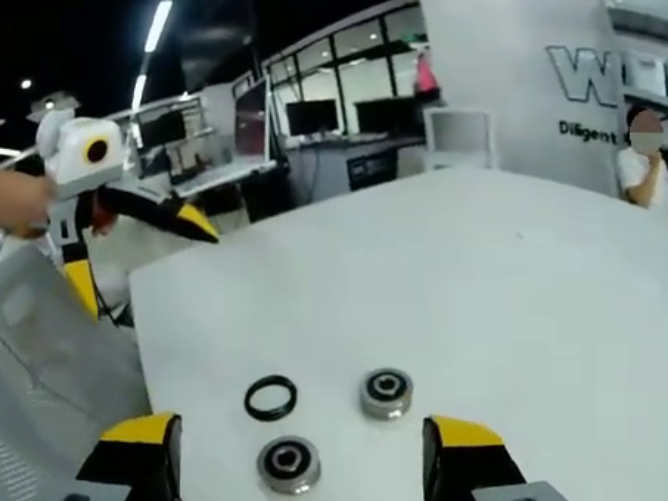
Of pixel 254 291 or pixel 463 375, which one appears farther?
pixel 254 291

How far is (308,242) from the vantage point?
1.793ft

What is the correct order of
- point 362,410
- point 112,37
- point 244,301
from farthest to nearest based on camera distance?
point 112,37 → point 244,301 → point 362,410

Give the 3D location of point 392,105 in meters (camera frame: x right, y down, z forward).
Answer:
(0.644, -1.520, 2.989)

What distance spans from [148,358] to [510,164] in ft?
8.466

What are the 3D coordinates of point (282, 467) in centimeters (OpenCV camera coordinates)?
(-2.9, 13.6, 15.9)

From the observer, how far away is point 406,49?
2.907 metres

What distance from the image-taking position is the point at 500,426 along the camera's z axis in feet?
0.608

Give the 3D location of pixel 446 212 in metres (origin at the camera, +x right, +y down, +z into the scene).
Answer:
(0.235, -0.079, 0.621)

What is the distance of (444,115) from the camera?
5.435ft

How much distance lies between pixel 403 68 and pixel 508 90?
153.6 centimetres

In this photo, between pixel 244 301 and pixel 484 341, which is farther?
pixel 244 301

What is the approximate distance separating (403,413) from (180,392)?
0.200 metres

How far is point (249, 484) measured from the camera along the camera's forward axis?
0.163 m

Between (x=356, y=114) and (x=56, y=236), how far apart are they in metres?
3.682

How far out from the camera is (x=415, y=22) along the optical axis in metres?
2.666

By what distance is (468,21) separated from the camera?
178.8cm

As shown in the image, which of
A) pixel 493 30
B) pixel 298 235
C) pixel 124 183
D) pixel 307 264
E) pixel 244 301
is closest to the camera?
pixel 124 183

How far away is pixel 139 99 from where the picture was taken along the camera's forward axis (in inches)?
145.66

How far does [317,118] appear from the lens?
8.407 feet

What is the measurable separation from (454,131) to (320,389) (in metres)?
1.824

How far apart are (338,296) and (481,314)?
0.566 ft

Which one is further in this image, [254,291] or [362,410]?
[254,291]
